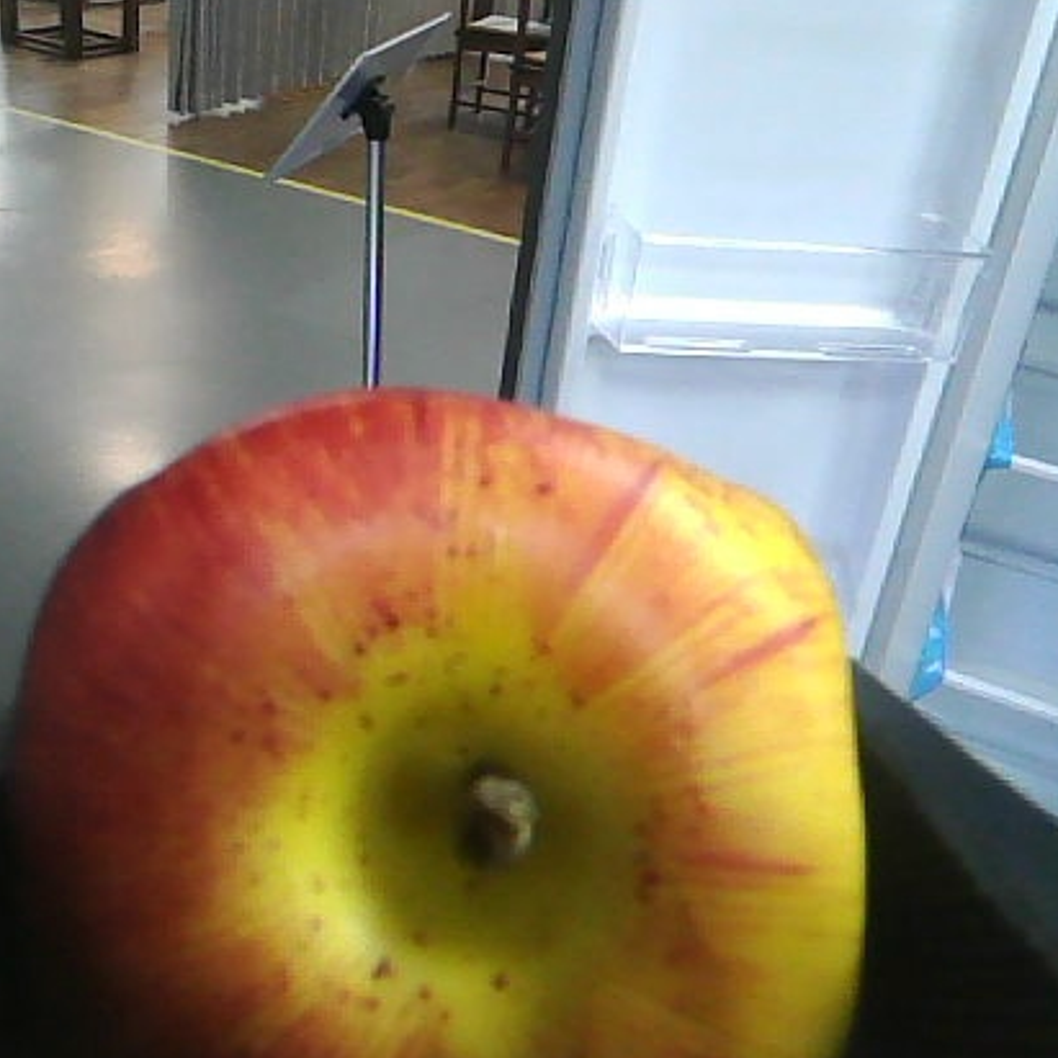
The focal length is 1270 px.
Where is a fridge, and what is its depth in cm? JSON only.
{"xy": [912, 217], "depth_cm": 96.5}
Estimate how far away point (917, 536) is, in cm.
109.2
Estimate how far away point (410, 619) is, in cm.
8.9
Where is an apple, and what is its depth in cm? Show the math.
Location: (436, 745)
Edges: (16, 734), (853, 734)
Size in pixels = 853 - 16 = 837 px
Real size ≈ 6.1 cm
Distance = focal length · real size / size in pixels = 1270 · 6.1 / 837 = 9.3 cm
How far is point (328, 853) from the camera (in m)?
0.09
